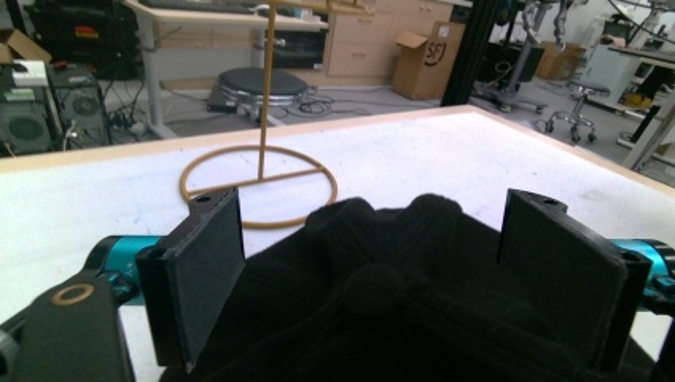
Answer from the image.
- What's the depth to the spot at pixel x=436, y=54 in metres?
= 2.91
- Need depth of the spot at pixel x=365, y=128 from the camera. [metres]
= 0.55
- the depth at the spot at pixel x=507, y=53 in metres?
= 3.39
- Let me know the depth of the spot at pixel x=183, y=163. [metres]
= 0.38
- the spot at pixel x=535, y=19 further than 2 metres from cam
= Yes.
